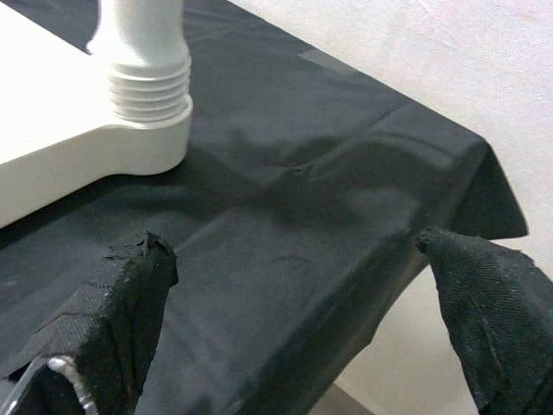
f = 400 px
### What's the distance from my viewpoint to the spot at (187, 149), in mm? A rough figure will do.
294 mm.

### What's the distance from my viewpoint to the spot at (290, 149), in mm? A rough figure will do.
329 mm.

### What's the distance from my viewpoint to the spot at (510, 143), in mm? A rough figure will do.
440 mm.

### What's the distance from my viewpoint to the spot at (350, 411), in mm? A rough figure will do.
813 mm.

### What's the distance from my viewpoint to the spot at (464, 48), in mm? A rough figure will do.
429 mm.

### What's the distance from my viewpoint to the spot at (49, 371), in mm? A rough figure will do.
57 mm.

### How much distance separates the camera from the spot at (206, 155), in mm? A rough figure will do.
295 mm.

